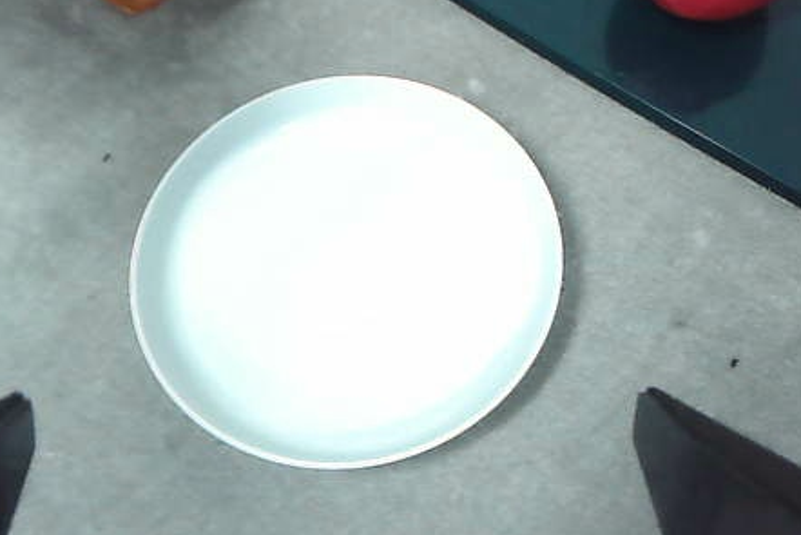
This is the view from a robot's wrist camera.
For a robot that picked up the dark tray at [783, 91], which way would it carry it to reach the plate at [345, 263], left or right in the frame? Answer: Left.
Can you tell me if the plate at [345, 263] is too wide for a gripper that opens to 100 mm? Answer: Yep.
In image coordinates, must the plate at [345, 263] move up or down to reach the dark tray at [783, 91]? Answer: Up.
